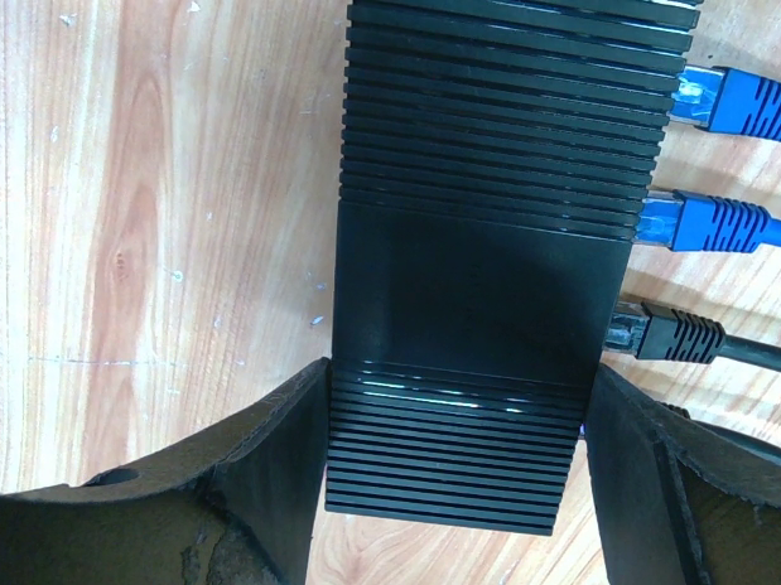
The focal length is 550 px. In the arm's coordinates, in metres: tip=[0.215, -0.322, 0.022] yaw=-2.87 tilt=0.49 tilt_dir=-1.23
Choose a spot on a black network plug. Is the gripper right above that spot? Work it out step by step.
Black network plug: at (669, 335)
Going straight down, the gripper lands at: (460, 371)
Offset right in the picture ≈ 0.055 m
Offset up in the picture ≈ 0.013 m
Picture right, in the arm's axes = (cos(yaw), sin(yaw)) = (cos(-2.87), sin(-2.87)) = (-0.963, -0.268)
Picture up, in the arm's axes = (-sin(yaw), cos(yaw)) = (0.268, -0.963)
Move = offset right · picture right + offset up · picture up = 0.055 · (-0.963, -0.268) + 0.013 · (0.268, -0.963) = (-0.049, -0.027) m
Goal = tip + move = (0.215, -0.322) + (-0.049, -0.027) = (0.166, -0.349) m
Length of the move = √((-0.049)² + (-0.027)²) = 0.056 m
Lined up (within 0.02 m)? 0.056 ≥ 0.02, so no
